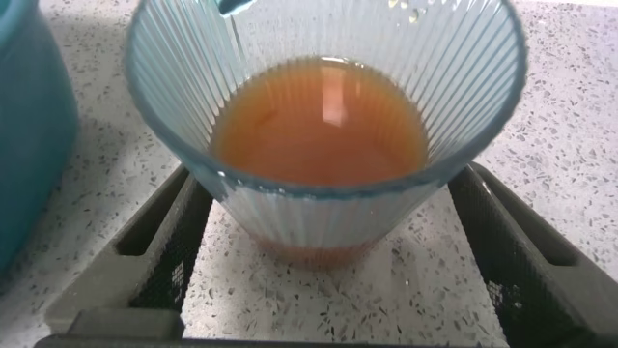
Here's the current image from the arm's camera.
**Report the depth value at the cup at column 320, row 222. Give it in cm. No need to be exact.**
6 cm

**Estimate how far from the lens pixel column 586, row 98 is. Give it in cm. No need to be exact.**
19 cm

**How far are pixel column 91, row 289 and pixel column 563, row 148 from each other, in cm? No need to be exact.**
23 cm

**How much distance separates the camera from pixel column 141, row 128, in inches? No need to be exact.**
7 in

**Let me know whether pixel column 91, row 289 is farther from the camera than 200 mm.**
no

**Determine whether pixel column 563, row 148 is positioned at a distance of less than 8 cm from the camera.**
no

